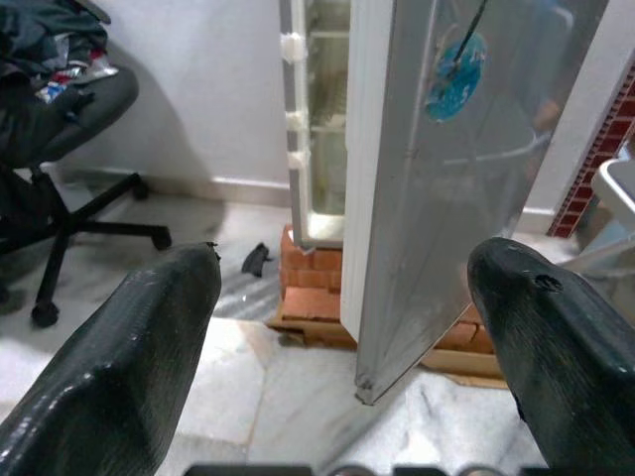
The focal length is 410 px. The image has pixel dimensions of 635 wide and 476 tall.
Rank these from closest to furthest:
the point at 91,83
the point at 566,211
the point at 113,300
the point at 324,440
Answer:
1. the point at 113,300
2. the point at 324,440
3. the point at 91,83
4. the point at 566,211

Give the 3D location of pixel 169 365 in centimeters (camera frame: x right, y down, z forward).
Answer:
(-2.7, 2.3, 7.2)

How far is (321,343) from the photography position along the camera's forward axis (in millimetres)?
955

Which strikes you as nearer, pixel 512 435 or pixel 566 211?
pixel 512 435

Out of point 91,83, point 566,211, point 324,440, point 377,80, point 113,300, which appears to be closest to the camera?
point 113,300

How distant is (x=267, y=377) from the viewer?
89.8cm

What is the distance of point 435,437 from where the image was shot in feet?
2.625

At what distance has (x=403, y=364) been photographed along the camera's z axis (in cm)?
63.1

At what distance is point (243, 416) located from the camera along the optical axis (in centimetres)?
83.5

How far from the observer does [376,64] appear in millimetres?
306

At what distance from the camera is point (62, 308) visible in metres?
1.041

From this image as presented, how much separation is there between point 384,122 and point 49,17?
0.969 meters

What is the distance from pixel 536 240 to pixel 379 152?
1.083 meters

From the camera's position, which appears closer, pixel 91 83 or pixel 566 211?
pixel 91 83

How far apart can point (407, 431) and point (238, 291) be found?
0.544m

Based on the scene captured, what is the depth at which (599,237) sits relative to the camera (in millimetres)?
1065

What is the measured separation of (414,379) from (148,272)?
901mm

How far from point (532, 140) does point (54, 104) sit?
898mm

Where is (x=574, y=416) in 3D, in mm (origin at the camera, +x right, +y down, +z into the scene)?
(41, 29, 65)

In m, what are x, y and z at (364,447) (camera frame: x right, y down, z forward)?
(0.087, 0.412, 0.789)

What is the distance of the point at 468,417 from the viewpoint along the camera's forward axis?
0.828m

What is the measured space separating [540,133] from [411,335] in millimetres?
353

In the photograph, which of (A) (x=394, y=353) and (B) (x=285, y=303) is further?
(B) (x=285, y=303)
